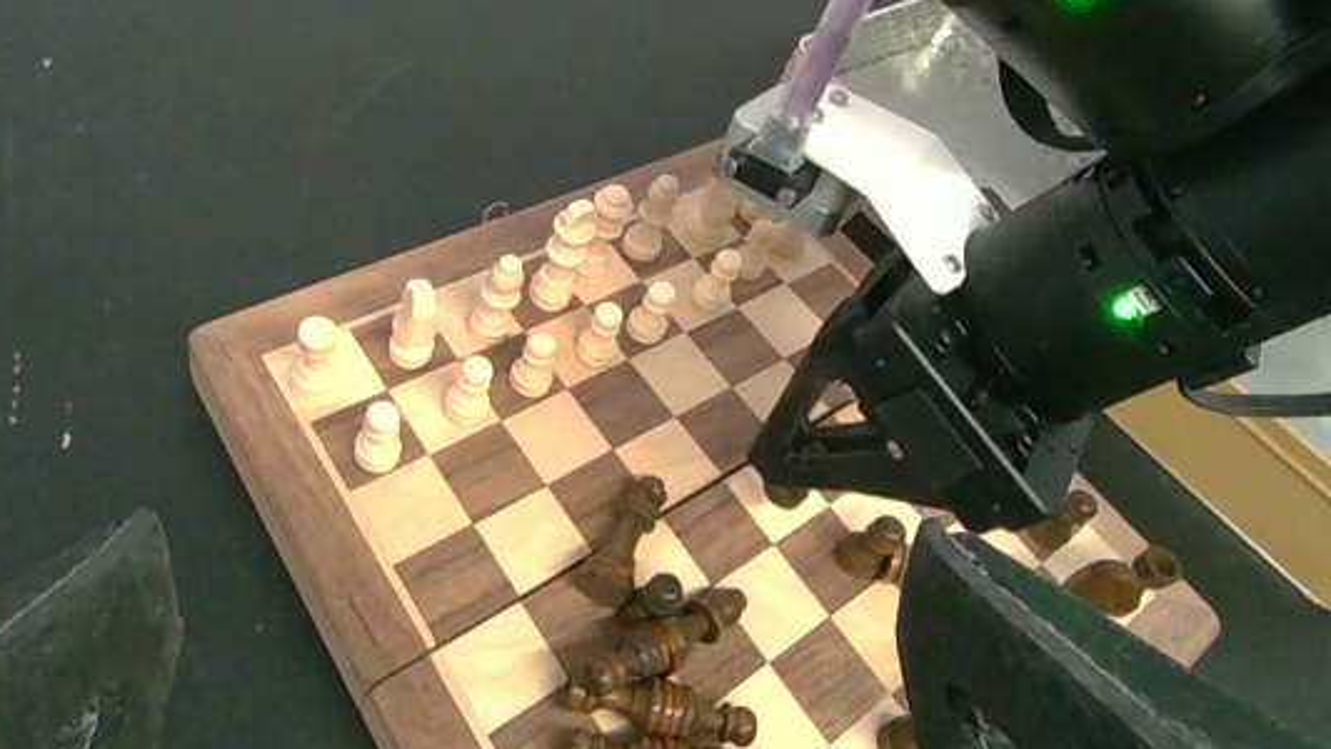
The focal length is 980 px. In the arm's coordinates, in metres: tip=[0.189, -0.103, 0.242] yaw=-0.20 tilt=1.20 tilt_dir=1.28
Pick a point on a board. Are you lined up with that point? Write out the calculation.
Board: at (435, 562)
Spot straight below the gripper: below the image
Error right in the image ≈ 0.016 m
Error up in the image ≈ 0.099 m
Image right, in the arm's axes = (cos(yaw), sin(yaw)) = (cos(-0.20), sin(-0.20)) = (0.980, -0.199)
Image up, in the arm's axes = (-sin(yaw), cos(yaw)) = (0.199, 0.980)
Move = error right × image right + error up × image up = 0.016 × (0.980, -0.199) + 0.099 × (0.199, 0.980) = (0.035, 0.094) m
New position = tip + move = (0.189, -0.103) + (0.035, 0.094) = (0.224, -0.009) m
Distance to move = √(0.035² + 0.094²) = 0.100 m
Lined up (within 0.02 m)? 0.100 ≥ 0.02, so no
